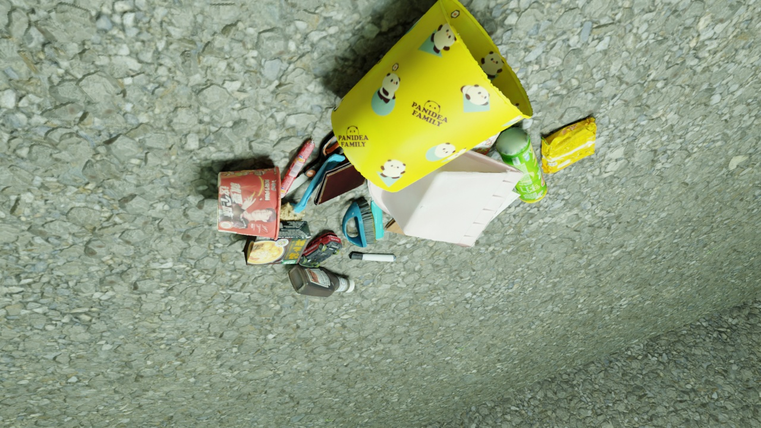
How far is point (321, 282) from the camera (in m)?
1.314
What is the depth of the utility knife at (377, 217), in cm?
124.9
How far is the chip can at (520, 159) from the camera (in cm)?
120.8
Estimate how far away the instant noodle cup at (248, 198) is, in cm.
100.0
